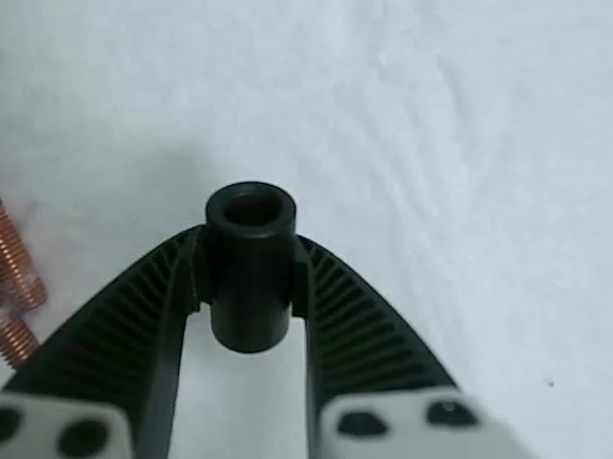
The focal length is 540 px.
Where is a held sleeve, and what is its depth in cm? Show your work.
Pixel: (251, 297)
Endpoints: (235, 184), (266, 349)
Apparent size = sqrt((266 - 235)**2 + (349 - 184)**2) = 168 px
Physical size ~ 4.2 cm
Depth = focal length * physical size / apparent size = 540 * 4.2 / 168 = 13.5 cm
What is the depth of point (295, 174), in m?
0.147
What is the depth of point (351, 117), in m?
0.145
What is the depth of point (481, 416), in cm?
7.4
